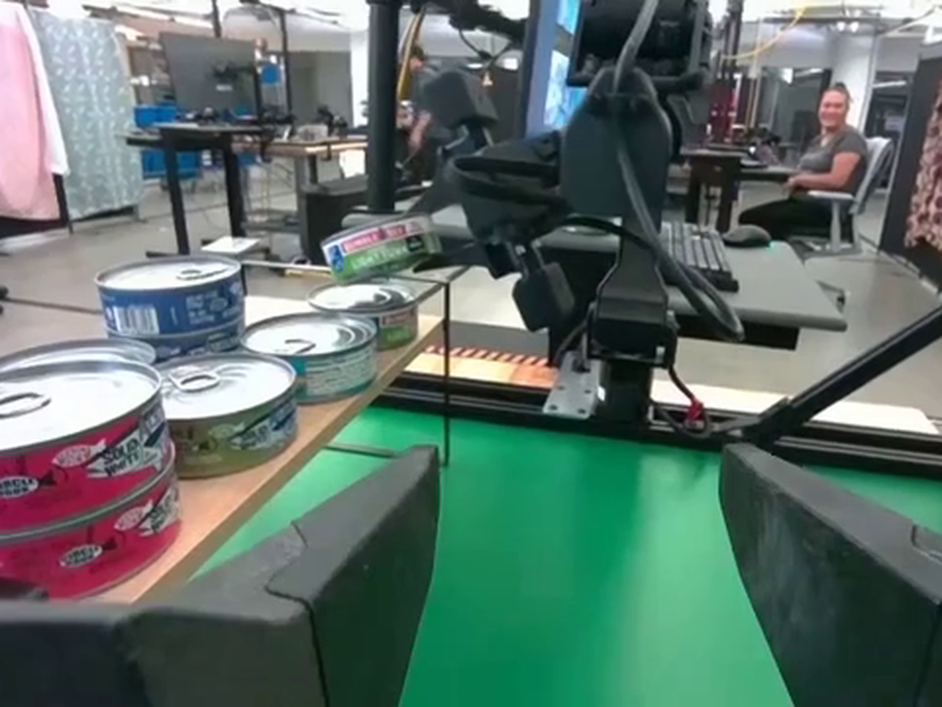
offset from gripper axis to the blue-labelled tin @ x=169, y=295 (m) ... 0.225 to the left / 0.038 down
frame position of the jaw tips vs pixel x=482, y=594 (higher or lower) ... higher
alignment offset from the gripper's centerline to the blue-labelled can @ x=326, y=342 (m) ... 0.135 to the left / 0.070 down
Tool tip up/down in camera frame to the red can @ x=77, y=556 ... down
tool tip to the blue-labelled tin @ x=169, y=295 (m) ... 0.356
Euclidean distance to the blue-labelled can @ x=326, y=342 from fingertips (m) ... 0.318
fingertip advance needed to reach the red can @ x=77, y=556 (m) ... 0.086
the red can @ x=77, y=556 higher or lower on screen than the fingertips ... lower
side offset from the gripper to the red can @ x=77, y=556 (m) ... 0.167 to the left
